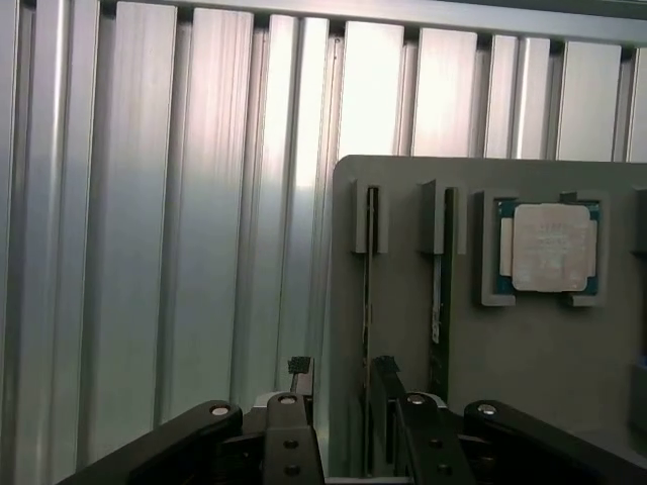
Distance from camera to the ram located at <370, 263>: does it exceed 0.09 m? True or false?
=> True.
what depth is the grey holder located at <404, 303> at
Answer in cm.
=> Depth: 20.2 cm.
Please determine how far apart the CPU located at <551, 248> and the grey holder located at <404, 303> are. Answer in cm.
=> Close to 7.5 cm.
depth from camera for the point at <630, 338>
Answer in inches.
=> Maybe 8.2 in.
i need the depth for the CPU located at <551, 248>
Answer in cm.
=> 19.1 cm from the camera.
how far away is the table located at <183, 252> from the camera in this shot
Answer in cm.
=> Depth: 20.6 cm.
